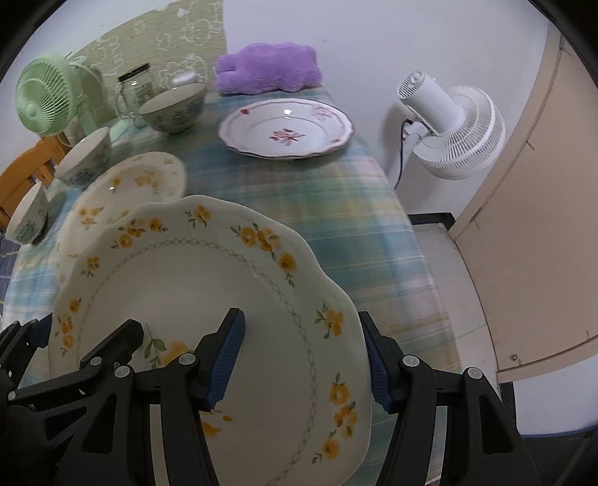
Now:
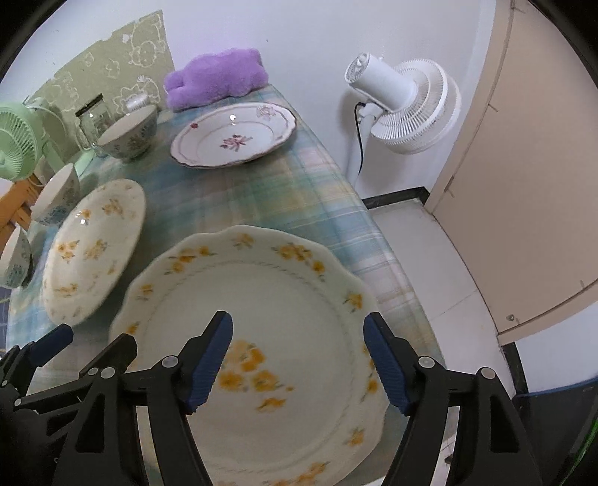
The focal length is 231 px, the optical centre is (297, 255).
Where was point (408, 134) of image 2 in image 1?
[451, 160]
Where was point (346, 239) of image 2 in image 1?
[393, 257]
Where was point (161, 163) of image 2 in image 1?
[205, 144]
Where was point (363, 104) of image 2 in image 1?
[411, 121]
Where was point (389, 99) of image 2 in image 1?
[436, 121]
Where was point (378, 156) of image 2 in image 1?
[415, 176]
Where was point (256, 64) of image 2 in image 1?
[311, 63]
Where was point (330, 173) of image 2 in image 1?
[382, 187]
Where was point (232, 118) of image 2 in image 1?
[287, 112]
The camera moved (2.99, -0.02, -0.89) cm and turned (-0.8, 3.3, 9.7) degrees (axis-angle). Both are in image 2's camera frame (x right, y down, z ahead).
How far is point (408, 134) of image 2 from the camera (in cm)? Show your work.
Same point in image 1: (451, 160)
Lens distortion: too large to triangulate
Depth by eye ≈ 41.4 cm
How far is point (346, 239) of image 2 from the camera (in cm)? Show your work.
Same point in image 1: (393, 257)
Lens distortion: too large to triangulate
Depth by eye ≈ 21.2 cm
